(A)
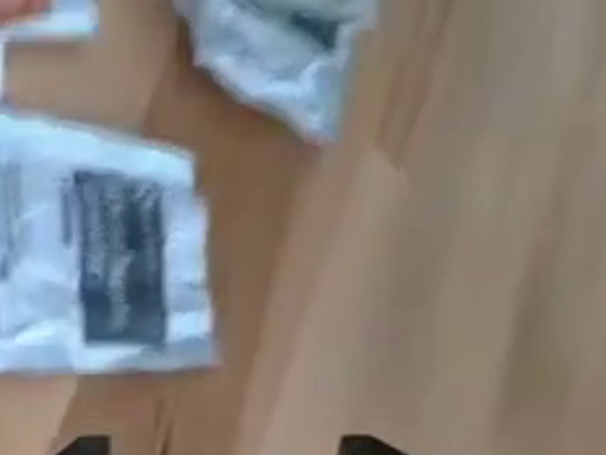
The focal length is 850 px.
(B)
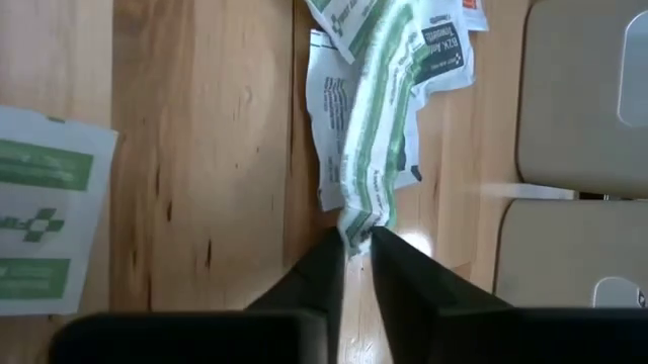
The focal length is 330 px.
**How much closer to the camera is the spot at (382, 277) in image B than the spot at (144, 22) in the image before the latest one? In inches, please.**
3.7 inches

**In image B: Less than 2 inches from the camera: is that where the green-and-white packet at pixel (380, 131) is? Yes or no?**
No

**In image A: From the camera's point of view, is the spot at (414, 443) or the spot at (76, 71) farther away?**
The spot at (414, 443)

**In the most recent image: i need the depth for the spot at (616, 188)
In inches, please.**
6.9 inches

